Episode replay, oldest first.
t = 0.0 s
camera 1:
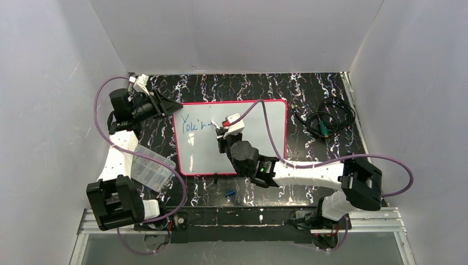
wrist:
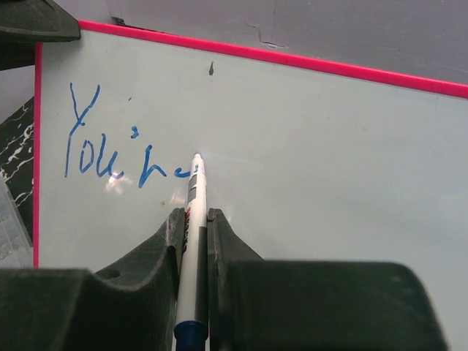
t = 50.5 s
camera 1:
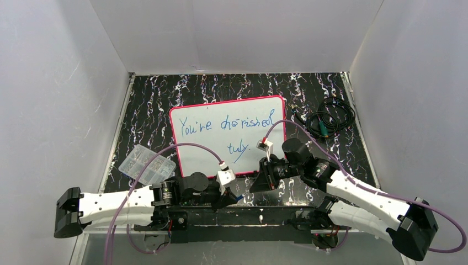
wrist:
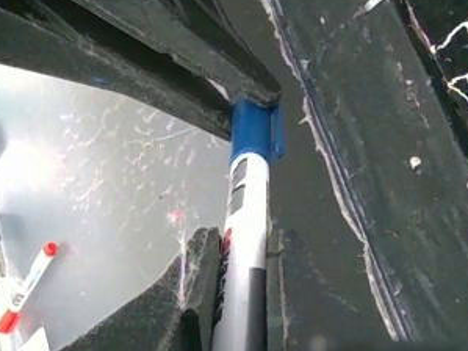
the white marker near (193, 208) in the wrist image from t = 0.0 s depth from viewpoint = 142 mm
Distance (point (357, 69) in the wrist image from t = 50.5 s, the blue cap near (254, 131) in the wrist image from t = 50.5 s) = 143 mm
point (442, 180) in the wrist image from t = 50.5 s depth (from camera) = 281 mm
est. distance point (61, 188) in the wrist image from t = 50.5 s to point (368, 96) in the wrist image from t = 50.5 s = 333 mm
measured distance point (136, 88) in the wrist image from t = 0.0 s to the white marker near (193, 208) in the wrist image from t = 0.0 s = 108 mm
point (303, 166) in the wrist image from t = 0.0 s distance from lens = 185 mm
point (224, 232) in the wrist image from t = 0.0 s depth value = 107 mm
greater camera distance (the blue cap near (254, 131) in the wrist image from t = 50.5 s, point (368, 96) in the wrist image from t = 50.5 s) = point (368, 96) in the wrist image from t = 50.5 s
